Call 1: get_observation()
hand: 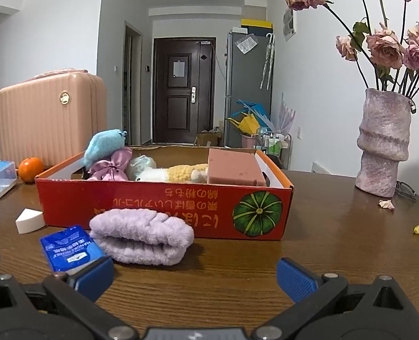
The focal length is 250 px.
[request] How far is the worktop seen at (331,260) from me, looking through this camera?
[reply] 26 cm
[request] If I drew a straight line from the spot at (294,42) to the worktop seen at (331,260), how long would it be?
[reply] 217 cm
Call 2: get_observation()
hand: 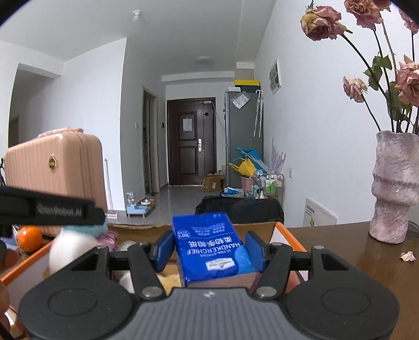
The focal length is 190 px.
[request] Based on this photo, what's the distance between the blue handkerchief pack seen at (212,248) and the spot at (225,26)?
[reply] 299 cm
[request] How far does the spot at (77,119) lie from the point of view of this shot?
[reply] 235 cm
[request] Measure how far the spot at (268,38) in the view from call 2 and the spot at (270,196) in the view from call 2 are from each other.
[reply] 200 cm
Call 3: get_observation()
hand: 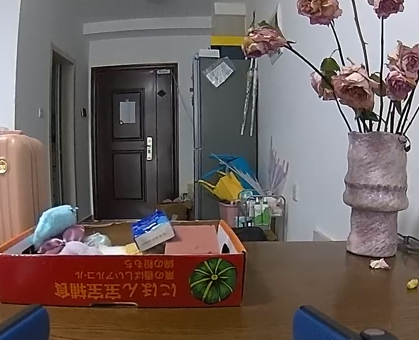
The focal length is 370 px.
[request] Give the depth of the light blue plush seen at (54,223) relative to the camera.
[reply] 55 cm
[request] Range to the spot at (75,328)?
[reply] 37 cm
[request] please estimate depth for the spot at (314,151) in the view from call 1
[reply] 152 cm
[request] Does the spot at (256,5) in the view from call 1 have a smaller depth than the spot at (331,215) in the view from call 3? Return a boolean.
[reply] false
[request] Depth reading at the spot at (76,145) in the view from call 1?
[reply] 51 cm
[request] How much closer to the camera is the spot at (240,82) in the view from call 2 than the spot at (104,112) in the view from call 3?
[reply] 220 cm
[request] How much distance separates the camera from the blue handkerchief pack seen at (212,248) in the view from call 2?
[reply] 13 cm
